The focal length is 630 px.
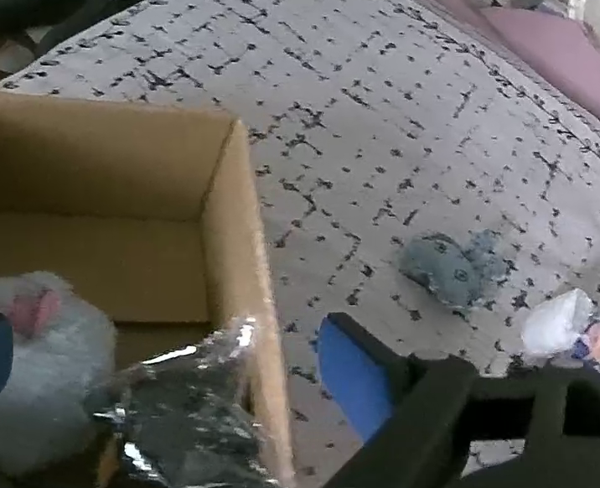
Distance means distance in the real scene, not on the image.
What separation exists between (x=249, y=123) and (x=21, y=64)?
72.5 cm

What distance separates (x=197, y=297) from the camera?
0.34 m

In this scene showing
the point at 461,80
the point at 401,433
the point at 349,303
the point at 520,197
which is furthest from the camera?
the point at 461,80

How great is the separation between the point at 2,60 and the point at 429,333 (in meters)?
0.90

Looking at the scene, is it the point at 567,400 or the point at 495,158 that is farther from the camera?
the point at 495,158

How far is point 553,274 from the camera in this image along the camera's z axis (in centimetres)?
45.1

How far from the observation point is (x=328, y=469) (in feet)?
1.06

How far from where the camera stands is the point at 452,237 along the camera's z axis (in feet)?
1.44

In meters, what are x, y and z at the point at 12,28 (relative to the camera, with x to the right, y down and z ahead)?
(-0.510, -0.387, 0.993)

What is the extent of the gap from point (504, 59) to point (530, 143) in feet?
0.34

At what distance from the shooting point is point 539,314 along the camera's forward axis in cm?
39.8

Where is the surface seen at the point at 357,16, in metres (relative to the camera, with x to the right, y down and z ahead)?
(0.057, -0.202, 0.539)

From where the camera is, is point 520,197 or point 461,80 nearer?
point 520,197

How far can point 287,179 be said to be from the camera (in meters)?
0.42

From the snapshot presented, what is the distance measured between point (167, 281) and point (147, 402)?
0.11 meters

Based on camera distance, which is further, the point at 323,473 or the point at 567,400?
the point at 323,473

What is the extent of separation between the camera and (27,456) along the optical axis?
23.3 cm

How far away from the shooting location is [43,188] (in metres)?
0.32

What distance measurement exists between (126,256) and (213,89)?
0.16 m

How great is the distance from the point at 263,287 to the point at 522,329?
227 millimetres

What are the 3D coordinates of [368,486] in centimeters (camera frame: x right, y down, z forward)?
(0.9, 2.8, 7.0)

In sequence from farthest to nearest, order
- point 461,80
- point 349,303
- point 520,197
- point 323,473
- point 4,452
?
1. point 461,80
2. point 520,197
3. point 349,303
4. point 323,473
5. point 4,452

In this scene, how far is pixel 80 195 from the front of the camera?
0.33 metres
